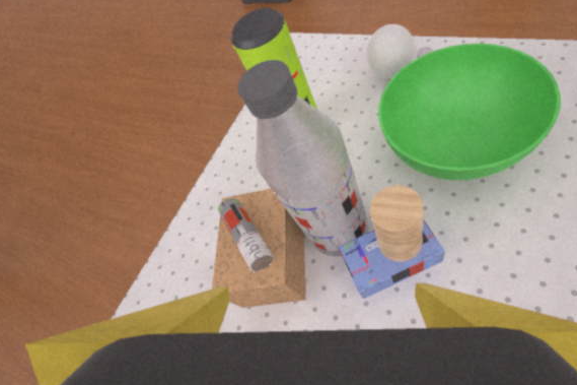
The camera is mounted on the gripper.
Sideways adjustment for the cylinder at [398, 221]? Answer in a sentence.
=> The lateral move that lines the hand up with the cylinder at [398, 221] is 5.3 centimetres right.
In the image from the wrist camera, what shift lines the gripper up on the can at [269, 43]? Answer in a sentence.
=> To point right at the can at [269, 43], I need to shift 4.5 centimetres left and 14.3 centimetres up.
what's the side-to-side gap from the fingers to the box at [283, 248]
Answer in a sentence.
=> The lateral shift required before the jaws line up with the box at [283, 248] is 3.3 centimetres left.
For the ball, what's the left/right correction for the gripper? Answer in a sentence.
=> The lateral offset of the ball from the gripper fingertips is 7.8 centimetres right.
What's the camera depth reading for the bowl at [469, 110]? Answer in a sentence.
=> The camera sees the bowl at a depth of 34.3 centimetres.
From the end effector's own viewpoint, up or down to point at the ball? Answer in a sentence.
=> In the camera picture, the jaws need to travel toward the ball by going up.
